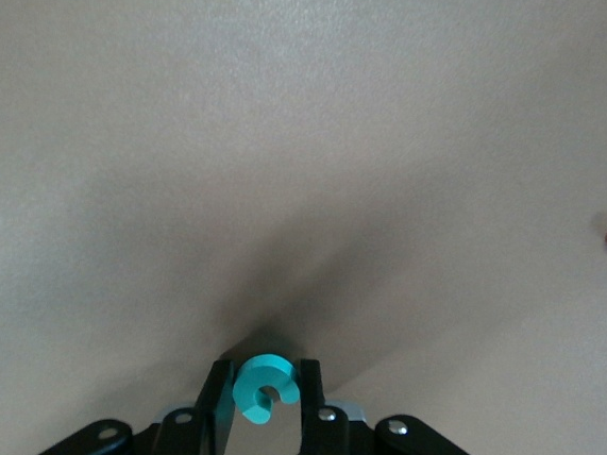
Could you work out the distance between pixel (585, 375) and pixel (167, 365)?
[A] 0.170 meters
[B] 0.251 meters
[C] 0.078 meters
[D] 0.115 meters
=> [A]
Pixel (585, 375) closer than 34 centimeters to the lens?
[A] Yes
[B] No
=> [A]
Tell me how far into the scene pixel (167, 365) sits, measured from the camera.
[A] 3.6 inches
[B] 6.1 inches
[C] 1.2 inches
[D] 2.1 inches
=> [B]
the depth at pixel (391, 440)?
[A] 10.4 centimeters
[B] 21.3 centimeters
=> [A]
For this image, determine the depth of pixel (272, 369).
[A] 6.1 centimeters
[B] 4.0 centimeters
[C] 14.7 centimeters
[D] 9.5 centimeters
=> [C]
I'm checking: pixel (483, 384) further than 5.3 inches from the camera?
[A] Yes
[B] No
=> [A]
